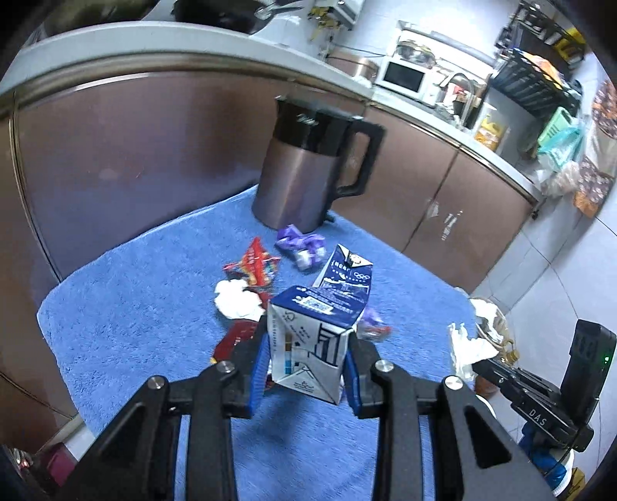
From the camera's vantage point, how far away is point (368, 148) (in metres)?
0.383

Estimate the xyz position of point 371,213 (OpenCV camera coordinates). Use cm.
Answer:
(33.4, -23.6, 115.6)

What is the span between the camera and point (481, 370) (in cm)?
16.1

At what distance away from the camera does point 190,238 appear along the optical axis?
366mm

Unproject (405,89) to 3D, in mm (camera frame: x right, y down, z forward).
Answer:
(639, -1085, 1121)

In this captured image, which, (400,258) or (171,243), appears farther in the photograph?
(400,258)

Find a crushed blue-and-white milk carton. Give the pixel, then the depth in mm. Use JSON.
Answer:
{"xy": [312, 335], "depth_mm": 97}

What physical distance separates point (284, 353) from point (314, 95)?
2.206ft

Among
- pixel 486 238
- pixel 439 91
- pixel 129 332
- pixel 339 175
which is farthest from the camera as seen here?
pixel 439 91

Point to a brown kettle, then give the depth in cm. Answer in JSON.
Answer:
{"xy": [309, 170], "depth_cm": 37.9}

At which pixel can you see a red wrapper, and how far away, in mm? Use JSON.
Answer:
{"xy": [255, 266], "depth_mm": 298}

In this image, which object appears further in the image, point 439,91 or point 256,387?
point 439,91

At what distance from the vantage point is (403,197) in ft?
3.367

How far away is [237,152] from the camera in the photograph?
0.452m

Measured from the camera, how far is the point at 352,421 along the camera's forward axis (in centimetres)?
22.0

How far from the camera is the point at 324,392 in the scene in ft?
0.346

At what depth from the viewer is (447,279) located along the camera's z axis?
3.556ft

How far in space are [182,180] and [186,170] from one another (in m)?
0.021

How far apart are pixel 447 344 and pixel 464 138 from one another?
0.876 meters

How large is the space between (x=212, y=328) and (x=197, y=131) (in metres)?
0.321

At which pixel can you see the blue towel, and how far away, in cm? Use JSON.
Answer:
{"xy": [135, 316], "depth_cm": 23.6}

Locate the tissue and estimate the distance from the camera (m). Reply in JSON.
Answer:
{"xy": [463, 343], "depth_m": 0.177}
